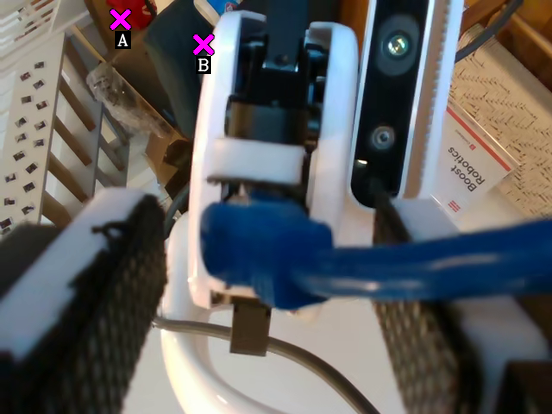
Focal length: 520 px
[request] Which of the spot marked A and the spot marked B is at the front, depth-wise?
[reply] The spot marked B is closer to the camera.
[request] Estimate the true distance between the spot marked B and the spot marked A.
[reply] The distance is about 1.99 metres.
